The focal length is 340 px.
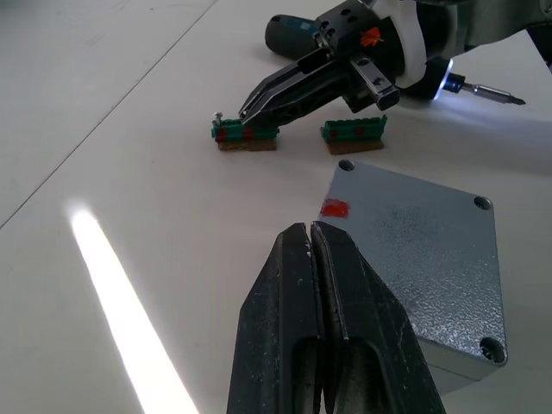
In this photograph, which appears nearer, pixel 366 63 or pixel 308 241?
pixel 308 241

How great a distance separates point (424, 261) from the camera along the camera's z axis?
12.8cm

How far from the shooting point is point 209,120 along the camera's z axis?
10.23 inches

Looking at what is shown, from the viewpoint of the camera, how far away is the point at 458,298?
0.389 feet

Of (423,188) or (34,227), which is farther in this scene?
(34,227)

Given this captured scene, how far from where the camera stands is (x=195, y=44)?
34.2cm

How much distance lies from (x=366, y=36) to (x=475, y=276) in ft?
0.482

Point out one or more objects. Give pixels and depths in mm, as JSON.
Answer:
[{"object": "electric screwdriver", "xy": [453, 83], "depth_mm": 277}, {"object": "grey box", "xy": [413, 260], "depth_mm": 128}, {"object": "small green holder", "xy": [246, 136], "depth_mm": 235}]

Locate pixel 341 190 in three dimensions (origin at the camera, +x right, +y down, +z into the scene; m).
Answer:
(0.028, -0.007, 0.149)

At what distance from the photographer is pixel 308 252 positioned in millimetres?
77

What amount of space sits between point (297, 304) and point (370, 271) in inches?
0.71

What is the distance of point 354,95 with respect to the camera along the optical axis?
0.730 feet

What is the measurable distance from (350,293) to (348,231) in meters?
0.072

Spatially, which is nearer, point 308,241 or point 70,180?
point 308,241

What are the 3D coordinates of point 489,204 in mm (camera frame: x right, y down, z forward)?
(94, -1, 149)

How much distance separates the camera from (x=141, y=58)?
0.327 meters

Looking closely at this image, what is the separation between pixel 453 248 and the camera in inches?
5.21
